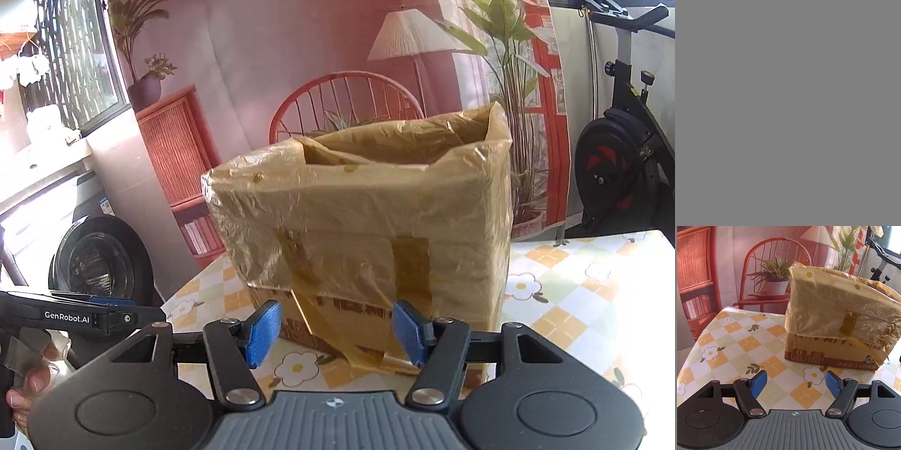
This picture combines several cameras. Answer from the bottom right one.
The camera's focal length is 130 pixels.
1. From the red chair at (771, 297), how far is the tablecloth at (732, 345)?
About 45.3 centimetres apart.
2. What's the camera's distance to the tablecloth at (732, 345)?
It's 37.7 centimetres away.
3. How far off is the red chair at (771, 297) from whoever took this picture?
I'd estimate 74.4 centimetres.
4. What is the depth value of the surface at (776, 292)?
Around 73.4 centimetres.
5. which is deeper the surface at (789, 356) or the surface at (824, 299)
The surface at (789, 356) is further.
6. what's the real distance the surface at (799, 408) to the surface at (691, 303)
My estimate is 64.5 centimetres.
